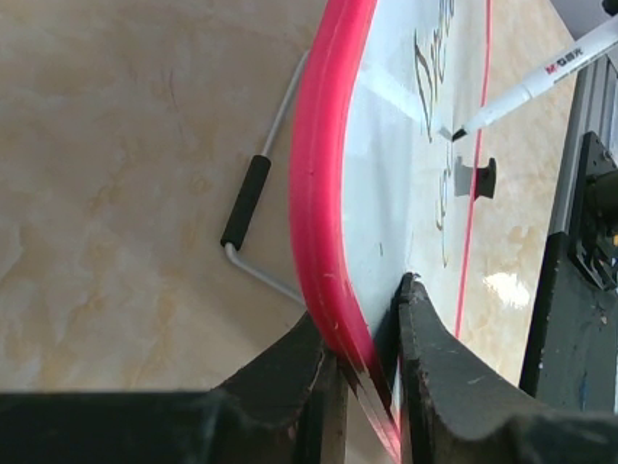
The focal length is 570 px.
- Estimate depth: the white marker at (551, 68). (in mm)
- About 211 millimetres.
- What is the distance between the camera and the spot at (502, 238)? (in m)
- Around 0.439 metres.
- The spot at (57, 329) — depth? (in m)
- I'd estimate 0.215 metres.
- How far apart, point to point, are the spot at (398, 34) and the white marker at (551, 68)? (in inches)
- About 5.1 inches apart.
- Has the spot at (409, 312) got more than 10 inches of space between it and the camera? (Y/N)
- N
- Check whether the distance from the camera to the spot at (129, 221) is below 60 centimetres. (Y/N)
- Y
